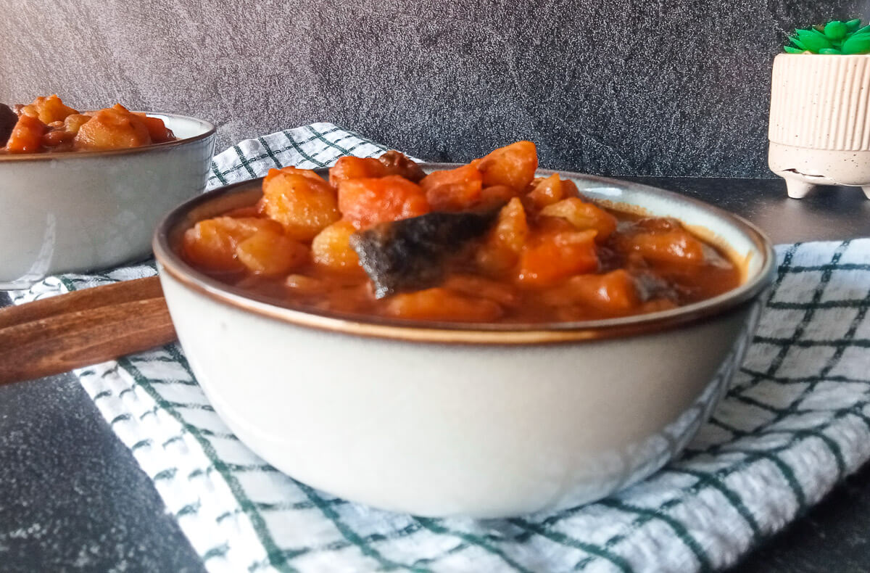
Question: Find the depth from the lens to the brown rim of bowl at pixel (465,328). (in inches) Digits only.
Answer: 10.4

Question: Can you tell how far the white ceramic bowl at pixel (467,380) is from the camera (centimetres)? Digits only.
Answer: 27.0

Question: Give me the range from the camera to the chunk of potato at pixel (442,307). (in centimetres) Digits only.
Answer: 30.1

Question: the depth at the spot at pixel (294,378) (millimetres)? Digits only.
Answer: 282

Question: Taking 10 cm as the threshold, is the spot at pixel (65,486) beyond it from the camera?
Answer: yes

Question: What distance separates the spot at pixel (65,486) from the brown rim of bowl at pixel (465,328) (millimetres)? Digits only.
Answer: 150

